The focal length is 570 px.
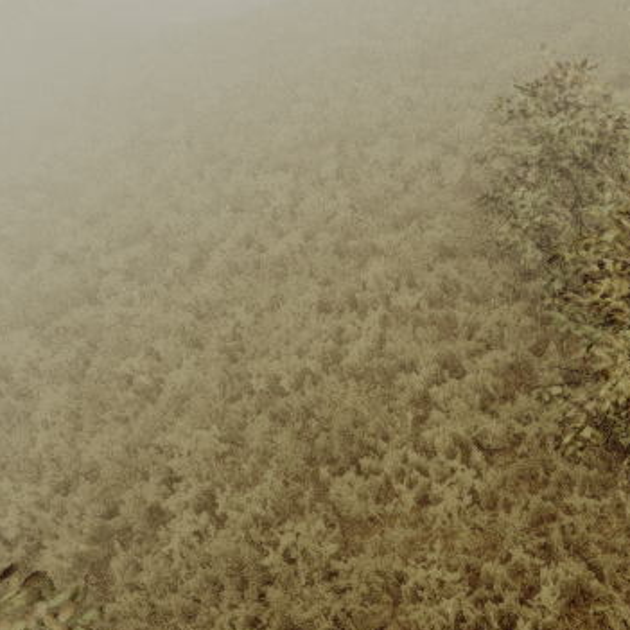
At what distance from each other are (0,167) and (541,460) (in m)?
15.2

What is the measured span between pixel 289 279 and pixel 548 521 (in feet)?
15.0

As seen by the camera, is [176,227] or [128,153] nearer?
[176,227]

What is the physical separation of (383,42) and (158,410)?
11.9 metres

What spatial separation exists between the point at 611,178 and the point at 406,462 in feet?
11.4

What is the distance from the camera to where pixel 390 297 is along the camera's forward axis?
792 centimetres

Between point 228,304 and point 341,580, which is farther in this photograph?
point 228,304

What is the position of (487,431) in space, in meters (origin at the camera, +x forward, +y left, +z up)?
(6.02, -1.81, -1.19)

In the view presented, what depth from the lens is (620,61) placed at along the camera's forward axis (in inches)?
416

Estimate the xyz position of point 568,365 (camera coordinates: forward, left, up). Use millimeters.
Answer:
(6260, -2799, -528)

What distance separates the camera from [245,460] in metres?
6.96

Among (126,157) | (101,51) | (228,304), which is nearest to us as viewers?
(228,304)

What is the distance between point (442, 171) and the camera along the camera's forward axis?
949 cm

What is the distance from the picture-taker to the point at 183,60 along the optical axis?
18.9 m

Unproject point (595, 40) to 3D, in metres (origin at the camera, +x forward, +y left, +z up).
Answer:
(11.19, -5.81, 5.71)

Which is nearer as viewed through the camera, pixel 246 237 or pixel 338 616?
pixel 338 616

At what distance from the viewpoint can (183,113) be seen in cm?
1503

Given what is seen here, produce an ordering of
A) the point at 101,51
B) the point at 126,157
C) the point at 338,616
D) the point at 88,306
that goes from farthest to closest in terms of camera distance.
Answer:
1. the point at 101,51
2. the point at 126,157
3. the point at 88,306
4. the point at 338,616

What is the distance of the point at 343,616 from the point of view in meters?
5.08

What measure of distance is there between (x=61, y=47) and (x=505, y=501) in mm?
27308

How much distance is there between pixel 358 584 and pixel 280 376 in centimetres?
288

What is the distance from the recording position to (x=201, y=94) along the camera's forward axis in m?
15.9

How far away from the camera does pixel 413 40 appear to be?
13195mm
